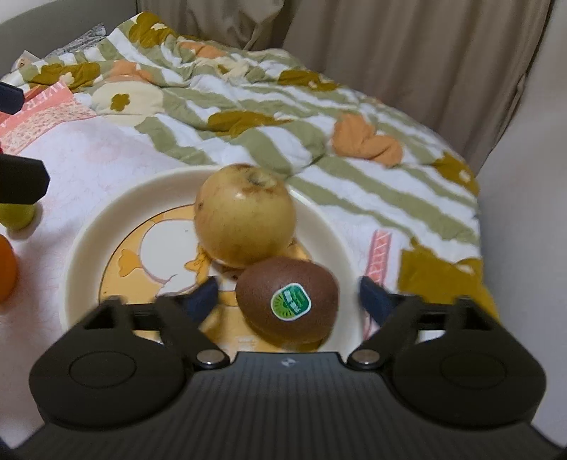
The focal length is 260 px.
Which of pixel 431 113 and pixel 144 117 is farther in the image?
pixel 431 113

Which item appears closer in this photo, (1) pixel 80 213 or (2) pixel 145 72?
(1) pixel 80 213

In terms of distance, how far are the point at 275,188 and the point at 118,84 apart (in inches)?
31.89

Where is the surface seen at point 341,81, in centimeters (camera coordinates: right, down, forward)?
(25.9, -64.6, 112.4)

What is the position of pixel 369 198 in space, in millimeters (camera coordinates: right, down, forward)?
(184, -43, 569)

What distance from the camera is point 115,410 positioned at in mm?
33

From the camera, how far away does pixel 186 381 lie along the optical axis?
0.048m

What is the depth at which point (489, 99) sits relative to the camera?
80.4 centimetres

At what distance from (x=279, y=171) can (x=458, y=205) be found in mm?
474

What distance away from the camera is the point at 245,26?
1.018m

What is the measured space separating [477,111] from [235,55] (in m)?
1.088

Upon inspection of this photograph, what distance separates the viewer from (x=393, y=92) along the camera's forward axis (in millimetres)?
1036

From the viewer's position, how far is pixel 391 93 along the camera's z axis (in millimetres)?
1047

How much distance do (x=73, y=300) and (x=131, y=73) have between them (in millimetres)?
902

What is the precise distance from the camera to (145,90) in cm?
62.5

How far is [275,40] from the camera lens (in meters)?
1.070

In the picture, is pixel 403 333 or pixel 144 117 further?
pixel 144 117

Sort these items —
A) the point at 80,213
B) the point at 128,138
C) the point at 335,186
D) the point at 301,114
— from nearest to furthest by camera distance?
the point at 80,213 → the point at 128,138 → the point at 335,186 → the point at 301,114

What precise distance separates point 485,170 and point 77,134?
1264 millimetres

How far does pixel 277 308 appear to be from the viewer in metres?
0.136

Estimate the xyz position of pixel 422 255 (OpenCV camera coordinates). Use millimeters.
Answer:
(220, 62, 387)

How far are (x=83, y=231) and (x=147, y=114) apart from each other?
1.947 feet

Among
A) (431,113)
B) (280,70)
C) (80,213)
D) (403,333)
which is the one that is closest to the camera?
(403,333)
